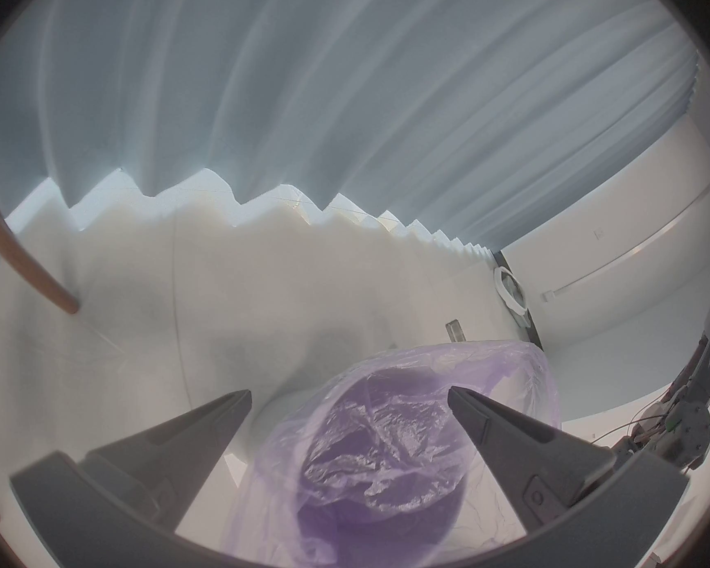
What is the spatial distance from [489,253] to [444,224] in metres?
1.080

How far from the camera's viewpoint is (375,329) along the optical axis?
525 millimetres

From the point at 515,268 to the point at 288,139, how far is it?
204.2cm

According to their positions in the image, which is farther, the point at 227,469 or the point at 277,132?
the point at 277,132

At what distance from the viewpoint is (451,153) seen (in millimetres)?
491

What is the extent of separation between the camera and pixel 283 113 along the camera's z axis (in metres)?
0.264

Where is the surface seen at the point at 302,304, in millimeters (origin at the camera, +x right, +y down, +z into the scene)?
(-109, 42, 433)

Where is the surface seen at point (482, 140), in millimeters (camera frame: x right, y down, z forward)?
(393, -440, 522)

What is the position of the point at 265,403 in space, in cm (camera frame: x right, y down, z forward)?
(-14.5, 19.7, 30.2)

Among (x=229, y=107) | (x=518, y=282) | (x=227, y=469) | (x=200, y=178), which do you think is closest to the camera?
(x=227, y=469)

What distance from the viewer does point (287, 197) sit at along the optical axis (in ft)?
1.790

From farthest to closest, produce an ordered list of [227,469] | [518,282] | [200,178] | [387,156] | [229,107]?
[518,282]
[387,156]
[200,178]
[229,107]
[227,469]

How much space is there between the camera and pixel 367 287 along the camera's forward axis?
576 millimetres

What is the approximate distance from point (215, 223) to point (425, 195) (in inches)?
25.83

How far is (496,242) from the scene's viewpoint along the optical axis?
58.41 inches

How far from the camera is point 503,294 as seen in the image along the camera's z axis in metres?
1.387

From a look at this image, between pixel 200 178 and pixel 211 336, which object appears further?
pixel 200 178

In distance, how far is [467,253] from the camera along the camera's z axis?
1.299 m

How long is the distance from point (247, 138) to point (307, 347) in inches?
15.98

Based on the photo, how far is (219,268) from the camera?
354 mm

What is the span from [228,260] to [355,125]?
383 millimetres

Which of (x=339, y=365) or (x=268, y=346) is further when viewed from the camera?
(x=339, y=365)

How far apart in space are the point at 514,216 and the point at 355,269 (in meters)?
1.182
